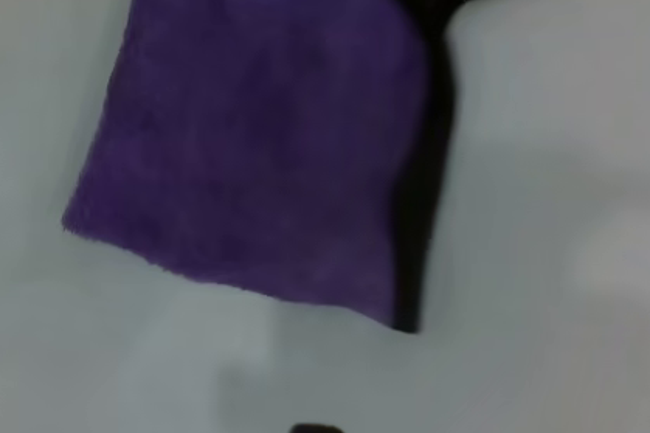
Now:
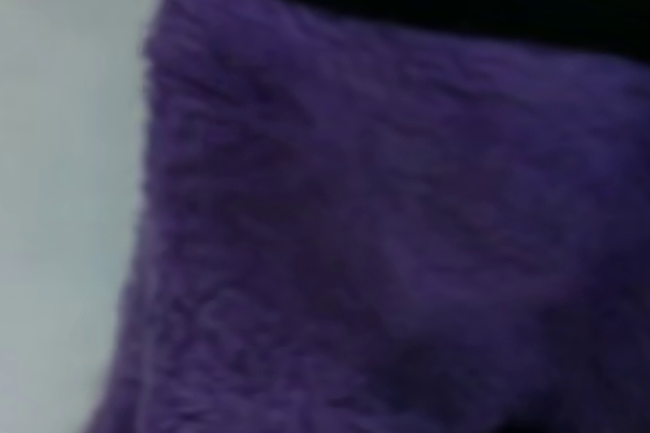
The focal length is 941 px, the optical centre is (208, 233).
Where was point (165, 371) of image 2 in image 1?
[113, 95]
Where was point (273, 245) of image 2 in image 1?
[147, 41]
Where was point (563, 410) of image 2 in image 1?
[267, 84]
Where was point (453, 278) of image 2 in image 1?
[214, 40]
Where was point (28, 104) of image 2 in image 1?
[48, 14]
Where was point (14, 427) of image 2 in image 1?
[56, 157]
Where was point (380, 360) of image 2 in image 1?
[196, 79]
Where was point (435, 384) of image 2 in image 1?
[218, 84]
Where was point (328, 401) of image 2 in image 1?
[177, 95]
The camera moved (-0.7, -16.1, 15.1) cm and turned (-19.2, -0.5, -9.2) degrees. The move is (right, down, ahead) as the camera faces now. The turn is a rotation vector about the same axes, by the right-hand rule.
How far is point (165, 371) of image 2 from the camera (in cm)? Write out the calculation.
Same point in image 1: (113, 95)
Lens distortion: small
Corrected for the turn = (113, 95) rotated by (19.2, 0.5, 9.2) degrees = (164, -271)
Disparity in y = -271 − 371 = -642 px
Pixels from centre = -271 − 233 = -504 px
Depth = (focal length × move down − pixels from centre × move ahead) ÷ disparity = (941 × (-16.1) − (-504) × 15.1) ÷ (-642) = (-15150.1 − (-7610.4)) ÷ (-642) = -7539.7 ÷ (-642) = 11.7 cm
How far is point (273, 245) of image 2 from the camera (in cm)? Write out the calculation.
Same point in image 1: (147, 41)
Lens distortion: small
Corrected for the turn = (147, 41) rotated by (19.2, 0.5, 9.2) degrees = (211, -333)
Disparity in y = -333 − 245 = -578 px
Pixels from centre = -333 − 233 = -566 px
Depth = (focal length × move down − pixels from centre × move ahead) ÷ disparity = (941 × (-16.1) − (-566) × 15.1) ÷ (-578) = (-15150.1 − (-8546.6)) ÷ (-578) = -6603.5 ÷ (-578) = 11.4 cm
